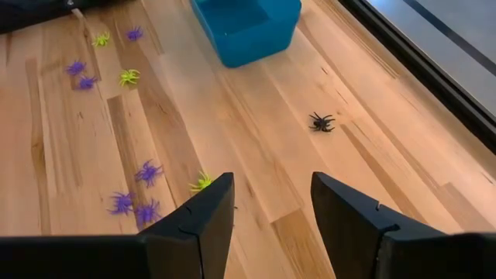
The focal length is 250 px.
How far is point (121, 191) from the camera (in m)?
0.292
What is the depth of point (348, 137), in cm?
31.4
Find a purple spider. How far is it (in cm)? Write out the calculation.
Position in the image: (122, 202)
Endpoints: (120, 213), (121, 193)
Size in the image = √((121 − 120)² + (213 − 193)²) = 20 px
Real size ≈ 2.3 cm
Distance from the camera = focal length × real size ÷ size in the image = 250 × 2.3 ÷ 20 = 28.8 cm
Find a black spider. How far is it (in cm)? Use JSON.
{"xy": [321, 122], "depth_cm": 32.4}
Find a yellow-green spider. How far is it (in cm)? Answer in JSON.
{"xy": [101, 41], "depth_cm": 40.9}
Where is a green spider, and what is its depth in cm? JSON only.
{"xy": [129, 77], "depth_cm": 37.2}
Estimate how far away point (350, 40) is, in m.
0.390
